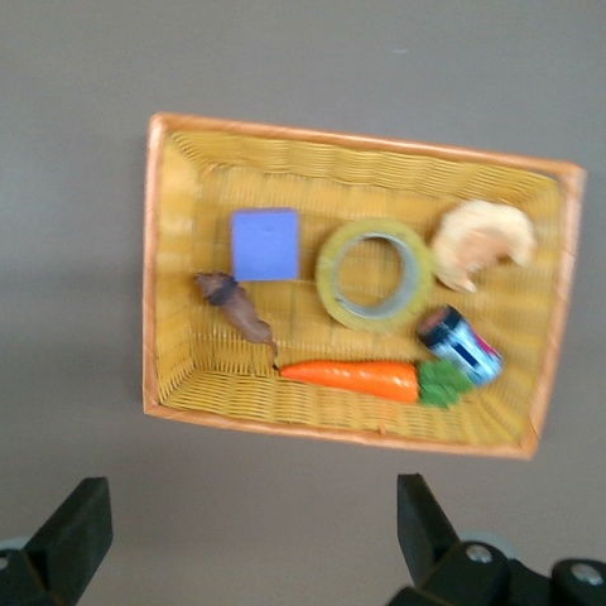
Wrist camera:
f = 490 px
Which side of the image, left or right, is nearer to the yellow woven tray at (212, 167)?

left

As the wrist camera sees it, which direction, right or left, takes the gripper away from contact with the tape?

left

